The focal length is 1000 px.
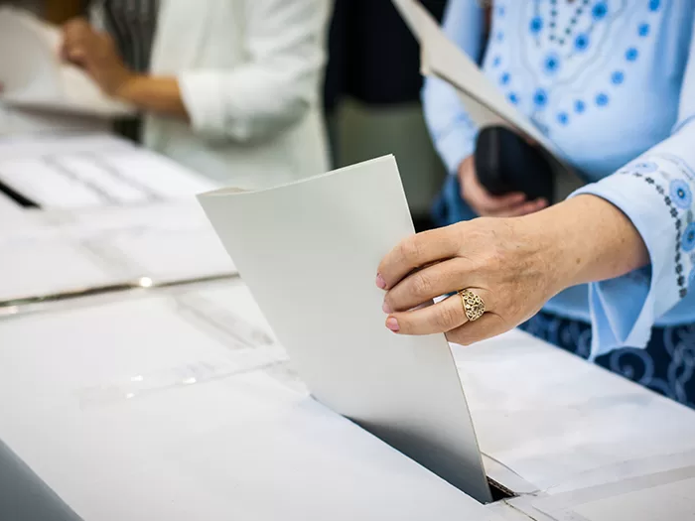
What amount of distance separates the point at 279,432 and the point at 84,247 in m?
0.57

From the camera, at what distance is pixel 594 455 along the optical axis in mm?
727

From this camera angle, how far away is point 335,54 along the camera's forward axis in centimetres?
331

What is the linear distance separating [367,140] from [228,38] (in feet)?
7.37

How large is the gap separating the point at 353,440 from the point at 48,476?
22 centimetres

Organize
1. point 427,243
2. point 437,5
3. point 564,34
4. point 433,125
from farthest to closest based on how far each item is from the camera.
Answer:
1. point 437,5
2. point 433,125
3. point 564,34
4. point 427,243

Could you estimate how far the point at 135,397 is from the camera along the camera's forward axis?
824 millimetres

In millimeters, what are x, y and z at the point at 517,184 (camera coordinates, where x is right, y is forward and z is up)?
(182, 1067, 82)

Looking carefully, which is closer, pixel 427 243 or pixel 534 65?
pixel 427 243

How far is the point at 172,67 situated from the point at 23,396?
116 cm

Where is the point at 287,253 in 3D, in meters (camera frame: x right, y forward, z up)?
(-0.04, 0.70, 0.00)

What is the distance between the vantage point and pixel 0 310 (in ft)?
3.37

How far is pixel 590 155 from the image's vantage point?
3.41 feet

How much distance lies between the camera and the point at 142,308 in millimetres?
1034

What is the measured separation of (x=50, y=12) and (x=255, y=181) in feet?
6.89

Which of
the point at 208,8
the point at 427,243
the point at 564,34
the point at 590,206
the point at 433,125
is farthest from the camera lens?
the point at 208,8

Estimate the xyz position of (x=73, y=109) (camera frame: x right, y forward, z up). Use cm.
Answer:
(-56, 208, 31)

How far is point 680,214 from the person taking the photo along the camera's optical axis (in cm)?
81

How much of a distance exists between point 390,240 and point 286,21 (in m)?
1.20

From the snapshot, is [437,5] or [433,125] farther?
[437,5]

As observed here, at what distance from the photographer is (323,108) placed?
10.9 feet

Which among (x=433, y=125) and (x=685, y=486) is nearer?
(x=685, y=486)

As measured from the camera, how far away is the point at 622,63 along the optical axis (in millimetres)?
1001
